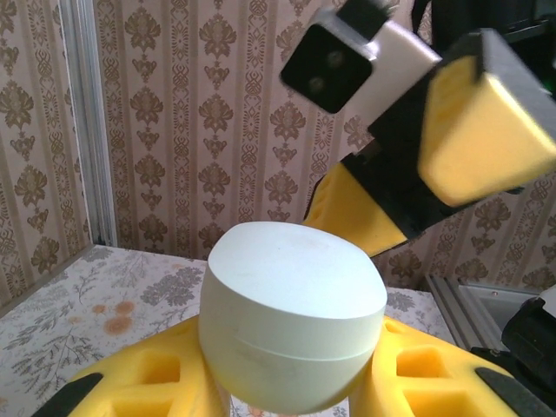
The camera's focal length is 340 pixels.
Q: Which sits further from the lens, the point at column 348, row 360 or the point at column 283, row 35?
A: point at column 283, row 35
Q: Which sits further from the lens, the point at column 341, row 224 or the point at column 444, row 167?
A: point at column 341, row 224
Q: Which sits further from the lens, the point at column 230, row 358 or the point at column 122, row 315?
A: point at column 122, row 315
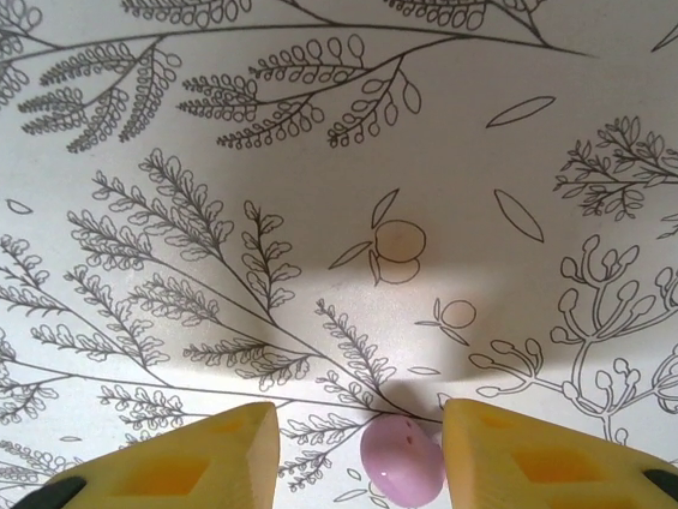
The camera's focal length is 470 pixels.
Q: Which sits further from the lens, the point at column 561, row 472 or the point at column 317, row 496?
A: point at column 317, row 496
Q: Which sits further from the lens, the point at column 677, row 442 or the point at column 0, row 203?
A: point at column 677, row 442
